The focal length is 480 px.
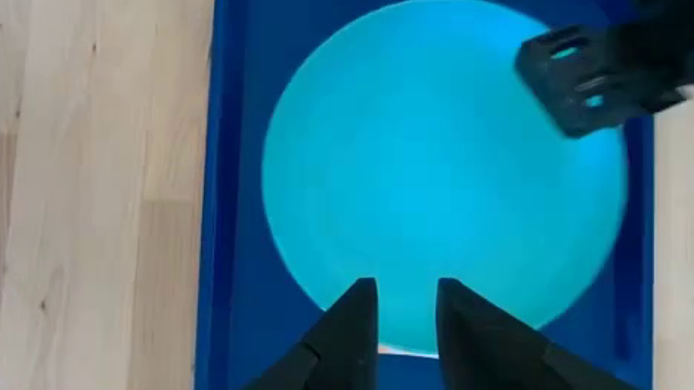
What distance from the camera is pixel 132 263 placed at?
364 mm

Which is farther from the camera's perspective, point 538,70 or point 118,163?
point 118,163

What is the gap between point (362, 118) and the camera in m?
0.37

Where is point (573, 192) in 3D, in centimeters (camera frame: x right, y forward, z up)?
(18.3, 38.1, 0.2)

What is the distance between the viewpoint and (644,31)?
24.3 centimetres

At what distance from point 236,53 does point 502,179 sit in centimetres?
23.2

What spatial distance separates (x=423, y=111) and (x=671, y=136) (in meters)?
0.23

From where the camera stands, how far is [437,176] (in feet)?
1.23

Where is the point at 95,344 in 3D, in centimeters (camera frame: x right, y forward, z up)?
(-18.9, 35.5, -11.3)

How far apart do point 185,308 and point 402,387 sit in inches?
7.11

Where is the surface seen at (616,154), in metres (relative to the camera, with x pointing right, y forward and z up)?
(0.223, 0.391, 0.033)

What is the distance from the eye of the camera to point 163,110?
380mm

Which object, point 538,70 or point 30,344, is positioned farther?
point 30,344

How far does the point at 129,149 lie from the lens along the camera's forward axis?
37.4cm

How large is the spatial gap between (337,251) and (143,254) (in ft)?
0.49

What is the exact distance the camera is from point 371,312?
0.09m

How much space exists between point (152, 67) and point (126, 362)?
0.751ft

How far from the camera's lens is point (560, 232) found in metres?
0.37

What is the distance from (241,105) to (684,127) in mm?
384

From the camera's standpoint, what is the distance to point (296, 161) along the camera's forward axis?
362mm
